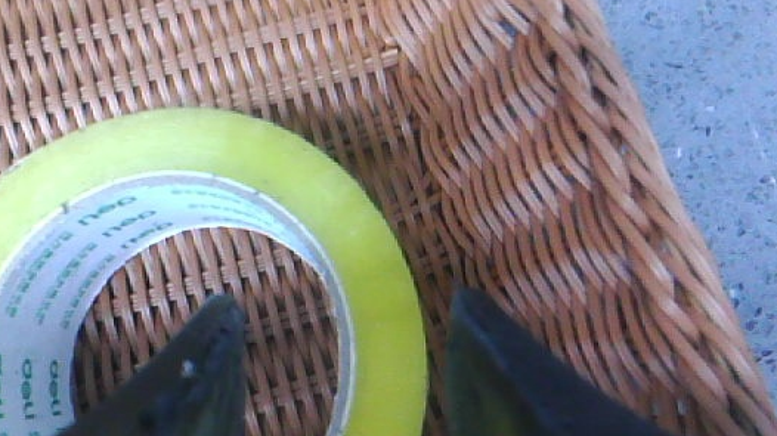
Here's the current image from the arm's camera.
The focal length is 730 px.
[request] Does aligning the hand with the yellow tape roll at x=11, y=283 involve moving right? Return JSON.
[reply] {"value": false}
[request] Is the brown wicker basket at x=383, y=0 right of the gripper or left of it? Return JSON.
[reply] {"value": "right"}
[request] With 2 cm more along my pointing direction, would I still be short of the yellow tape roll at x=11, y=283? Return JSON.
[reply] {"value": true}
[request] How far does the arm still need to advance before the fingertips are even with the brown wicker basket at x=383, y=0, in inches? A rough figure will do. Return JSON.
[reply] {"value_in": 5}
